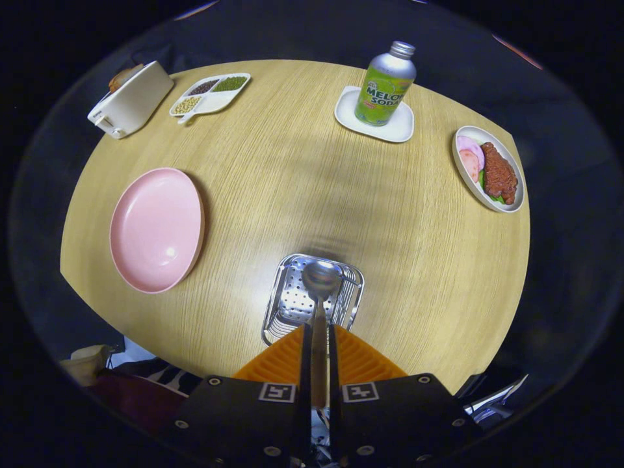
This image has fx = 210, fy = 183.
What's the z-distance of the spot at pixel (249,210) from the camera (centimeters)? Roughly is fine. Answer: 28
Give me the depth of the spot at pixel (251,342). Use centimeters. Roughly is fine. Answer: 25
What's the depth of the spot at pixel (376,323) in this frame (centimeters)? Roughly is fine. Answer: 25
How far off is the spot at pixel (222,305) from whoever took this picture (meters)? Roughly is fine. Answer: 0.26
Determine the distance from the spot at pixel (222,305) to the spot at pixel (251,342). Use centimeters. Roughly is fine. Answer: 7
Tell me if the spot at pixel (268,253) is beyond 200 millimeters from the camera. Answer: yes
